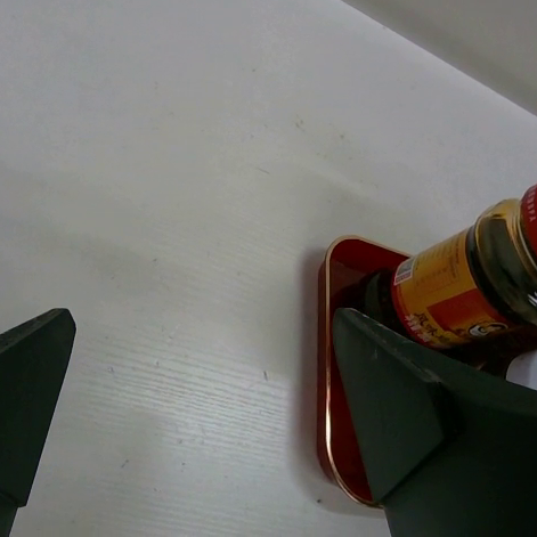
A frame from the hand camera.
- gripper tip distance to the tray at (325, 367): 0.137 metres.
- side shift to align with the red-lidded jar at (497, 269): Right 0.137 metres.
